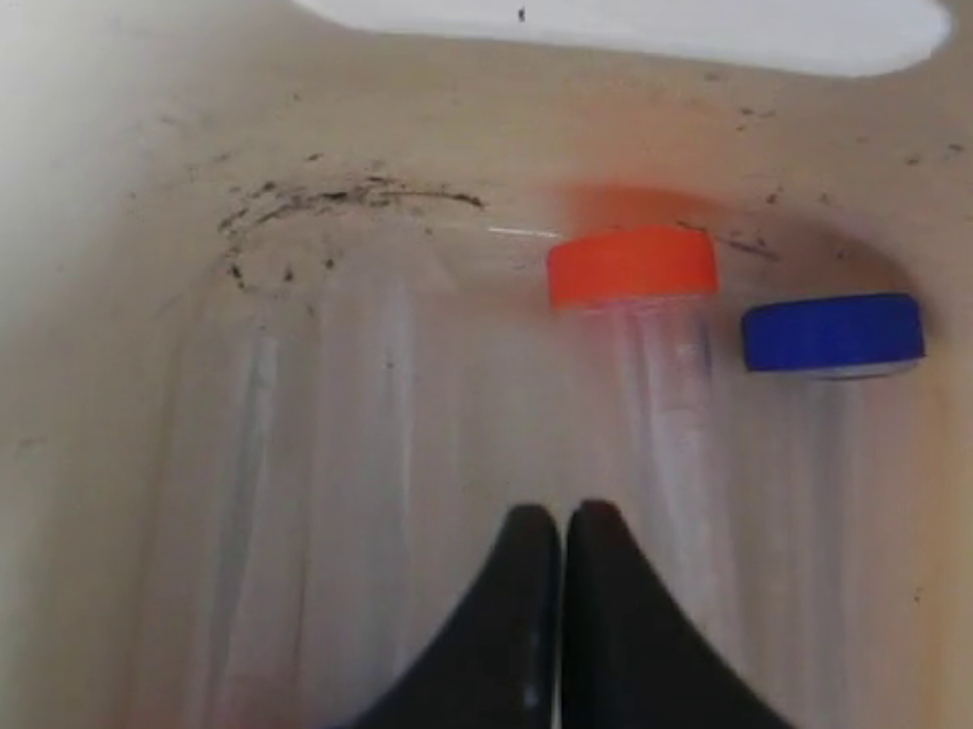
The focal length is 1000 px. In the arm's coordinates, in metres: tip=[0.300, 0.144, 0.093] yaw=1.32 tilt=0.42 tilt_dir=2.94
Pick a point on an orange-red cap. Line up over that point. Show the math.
Orange-red cap: at (647, 262)
Where the gripper would land: (567, 487)
Error right in the image: about 0.015 m
Error up in the image: about 0.047 m
Image right, in the arm's axes = (cos(yaw), sin(yaw)) = (cos(1.32), sin(1.32)) = (0.248, 0.969)
Image up, in the arm's axes = (-sin(yaw), cos(yaw)) = (-0.969, 0.248)
Move = error right * image right + error up * image up = 0.015 * (0.248, 0.969) + 0.047 * (-0.969, 0.248) = (-0.042, 0.026) m
Goal = tip + move = (0.300, 0.144) + (-0.042, 0.026) = (0.258, 0.170) m
Length of the move = sqrt((-0.042)^2 + 0.026^2) = 0.049 m
Lined up before the move (within 0.02 m)? 0.049 >= 0.02, so no
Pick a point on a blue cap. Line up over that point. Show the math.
Blue cap: at (868, 329)
Where the gripper would land: (567, 487)
Error right in the image: about 0.058 m
Error up in the image: about 0.035 m
Image right, in the arm's axes = (cos(yaw), sin(yaw)) = (cos(1.32), sin(1.32)) = (0.248, 0.969)
Image up, in the arm's axes = (-sin(yaw), cos(yaw)) = (-0.969, 0.248)
Move = error right * image right + error up * image up = 0.058 * (0.248, 0.969) + 0.035 * (-0.969, 0.248) = (-0.020, 0.065) m
Goal = tip + move = (0.300, 0.144) + (-0.020, 0.065) = (0.280, 0.209) m
Length of the move = sqrt((-0.020)^2 + 0.065^2) = 0.068 m
Lined up before the move (within 0.02 m)? 0.068 >= 0.02, so no
